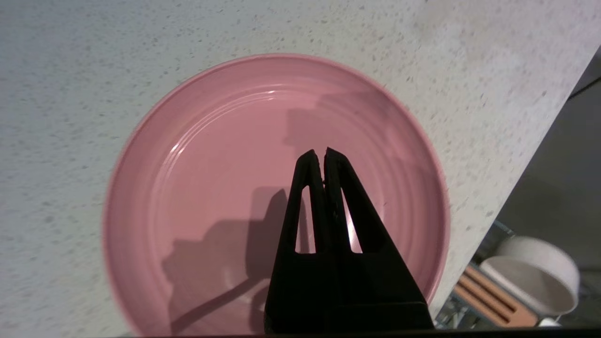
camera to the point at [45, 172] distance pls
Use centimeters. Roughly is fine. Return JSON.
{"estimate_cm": 22}
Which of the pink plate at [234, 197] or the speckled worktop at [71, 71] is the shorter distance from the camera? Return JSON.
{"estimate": "pink plate"}
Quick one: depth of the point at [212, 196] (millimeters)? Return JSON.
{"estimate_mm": 201}
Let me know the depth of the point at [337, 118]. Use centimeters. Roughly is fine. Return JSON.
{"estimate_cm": 21}
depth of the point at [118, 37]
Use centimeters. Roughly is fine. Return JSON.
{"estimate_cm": 25}
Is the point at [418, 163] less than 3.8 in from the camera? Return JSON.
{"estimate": false}
